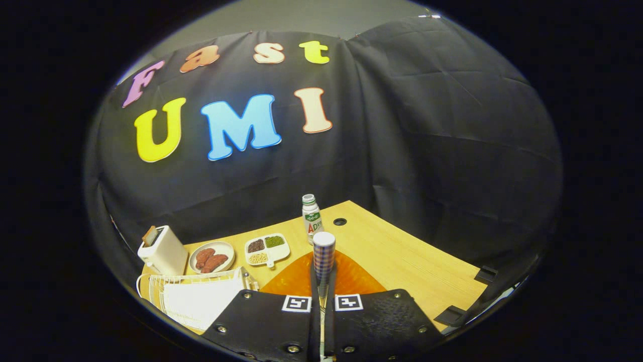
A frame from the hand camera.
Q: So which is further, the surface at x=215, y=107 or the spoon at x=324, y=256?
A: the surface at x=215, y=107
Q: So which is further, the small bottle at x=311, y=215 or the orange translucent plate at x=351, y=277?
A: the small bottle
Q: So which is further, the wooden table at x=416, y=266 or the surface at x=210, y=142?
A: the surface at x=210, y=142
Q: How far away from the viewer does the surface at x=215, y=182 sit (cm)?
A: 60.8 cm
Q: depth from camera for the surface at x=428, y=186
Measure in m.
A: 0.702 m
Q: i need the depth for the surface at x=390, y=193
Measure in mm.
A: 906 mm
